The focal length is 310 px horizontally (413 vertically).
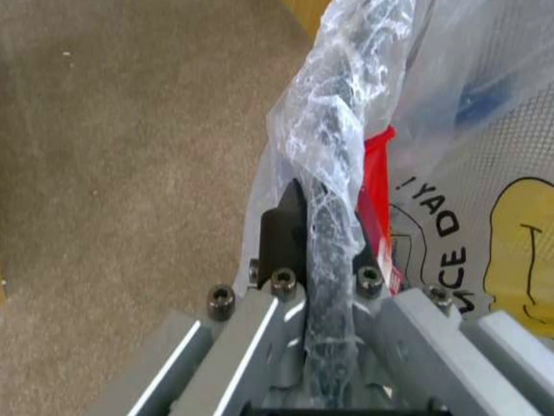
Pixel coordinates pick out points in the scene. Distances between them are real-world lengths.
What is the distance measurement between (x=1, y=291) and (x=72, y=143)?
0.691ft

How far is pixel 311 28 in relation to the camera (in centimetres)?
73.6

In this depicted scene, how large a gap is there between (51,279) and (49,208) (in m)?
0.094

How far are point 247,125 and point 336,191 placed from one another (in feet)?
1.763

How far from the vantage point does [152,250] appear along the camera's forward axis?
49.8 centimetres

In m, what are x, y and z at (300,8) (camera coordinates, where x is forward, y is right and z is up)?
(0.740, 0.056, 0.354)

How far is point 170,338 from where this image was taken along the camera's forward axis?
8.0cm

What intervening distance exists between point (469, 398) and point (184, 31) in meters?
0.758

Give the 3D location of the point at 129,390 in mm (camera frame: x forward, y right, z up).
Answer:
(69, -33, -30)

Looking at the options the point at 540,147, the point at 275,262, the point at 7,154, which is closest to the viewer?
the point at 275,262

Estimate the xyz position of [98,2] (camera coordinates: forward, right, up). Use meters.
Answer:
(0.697, -0.402, 0.347)

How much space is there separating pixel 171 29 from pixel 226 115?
22.3cm

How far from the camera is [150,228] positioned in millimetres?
512

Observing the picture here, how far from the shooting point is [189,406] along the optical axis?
65 millimetres

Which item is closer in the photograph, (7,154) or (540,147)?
(540,147)

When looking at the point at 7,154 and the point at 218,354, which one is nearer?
the point at 218,354

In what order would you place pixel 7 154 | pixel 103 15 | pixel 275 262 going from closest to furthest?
pixel 275 262 < pixel 7 154 < pixel 103 15

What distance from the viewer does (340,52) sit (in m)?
0.125

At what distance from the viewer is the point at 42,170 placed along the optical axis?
1.713 ft

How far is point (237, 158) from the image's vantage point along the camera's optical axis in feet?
1.941

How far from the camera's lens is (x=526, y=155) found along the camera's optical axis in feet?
0.662

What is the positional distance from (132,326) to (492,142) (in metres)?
0.458

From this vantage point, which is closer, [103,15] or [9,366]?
[9,366]
